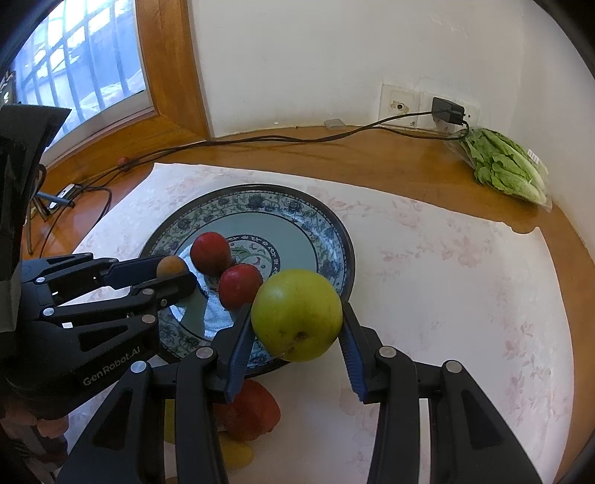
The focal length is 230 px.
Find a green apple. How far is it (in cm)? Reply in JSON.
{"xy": [296, 308], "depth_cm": 9.1}
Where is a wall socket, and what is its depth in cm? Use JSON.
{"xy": [397, 99], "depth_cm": 35.0}
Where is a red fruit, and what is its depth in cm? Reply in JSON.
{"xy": [209, 251], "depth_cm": 15.2}
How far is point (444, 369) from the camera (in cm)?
6.3
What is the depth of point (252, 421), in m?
0.087
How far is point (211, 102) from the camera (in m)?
0.333
